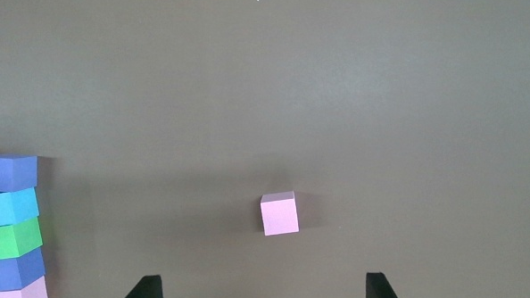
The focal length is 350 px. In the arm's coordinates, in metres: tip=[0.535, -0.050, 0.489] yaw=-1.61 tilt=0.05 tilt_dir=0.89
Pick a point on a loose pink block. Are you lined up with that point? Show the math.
Loose pink block: pixel (278, 212)
Spot straight below the gripper: (289, 163)
Offset right in the picture ≈ -0.019 m
Offset up in the picture ≈ -0.081 m
Picture right, in the arm's axes = (cos(yaw), sin(yaw)) = (cos(-1.61), sin(-1.61)) = (-0.039, -0.999)
Picture up, in the arm's axes = (-sin(yaw), cos(yaw)) = (0.999, -0.039)
Move = offset right · picture right + offset up · picture up = -0.019 · (-0.039, -0.999) + (-0.081) · (0.999, -0.039) = (-0.080, 0.022) m
Goal = tip + move = (0.535, -0.050) + (-0.080, 0.022) = (0.455, -0.028) m
Distance to move = √((-0.080)² + 0.022²) = 0.083 m
Lined up (within 0.02 m)? 0.083 ≥ 0.02, so no
